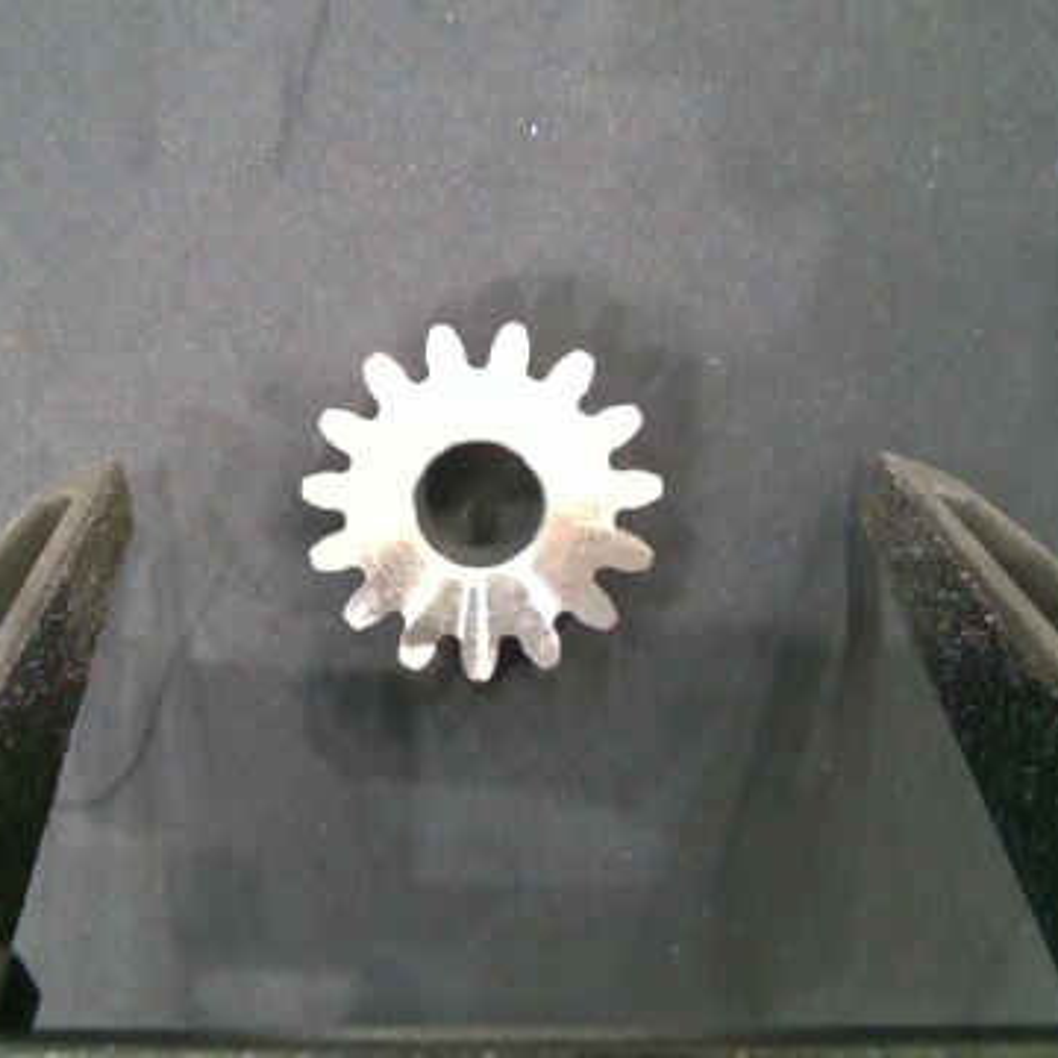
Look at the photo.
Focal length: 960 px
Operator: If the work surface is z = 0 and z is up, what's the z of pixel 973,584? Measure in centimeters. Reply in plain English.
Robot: It's 3.4 cm up.
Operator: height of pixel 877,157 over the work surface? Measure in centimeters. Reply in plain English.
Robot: Its height is 0.0 cm.
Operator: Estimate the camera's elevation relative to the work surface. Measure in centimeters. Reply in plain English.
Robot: It's 13.5 cm up.
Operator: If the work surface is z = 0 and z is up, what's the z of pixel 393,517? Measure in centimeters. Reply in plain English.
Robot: Its height is 2.6 cm.
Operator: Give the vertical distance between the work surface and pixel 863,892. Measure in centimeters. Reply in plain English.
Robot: It's 0.0 cm up.
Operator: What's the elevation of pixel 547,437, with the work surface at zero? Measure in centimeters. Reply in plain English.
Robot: It's 2.7 cm up.
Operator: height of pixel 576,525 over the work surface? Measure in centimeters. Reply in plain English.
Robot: Its height is 2.7 cm.
